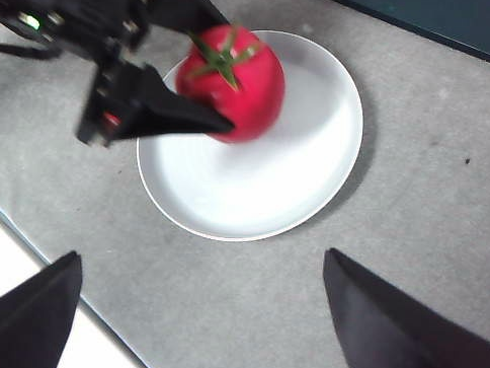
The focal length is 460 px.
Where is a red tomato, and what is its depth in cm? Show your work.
Location: (231, 72)
Endpoints: (198, 36), (268, 127)
Size in pixels = sqrt((268 - 198)^2 + (127 - 36)^2) = 115 px
True size: about 7.9 cm
Depth = focal length * true size / size in pixels = 460 * 7.9 / 115 = 31.6 cm
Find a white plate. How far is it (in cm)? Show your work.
Location: (251, 191)
Endpoints: (176, 223), (344, 68)
Size in pixels = sqrt((344 - 176)^2 + (223 - 68)^2) = 229 px
True size: about 18.0 cm
Depth = focal length * true size / size in pixels = 460 * 18.0 / 229 = 36.2 cm
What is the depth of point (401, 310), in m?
0.088
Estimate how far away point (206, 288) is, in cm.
34.6
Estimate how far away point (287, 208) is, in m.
0.344
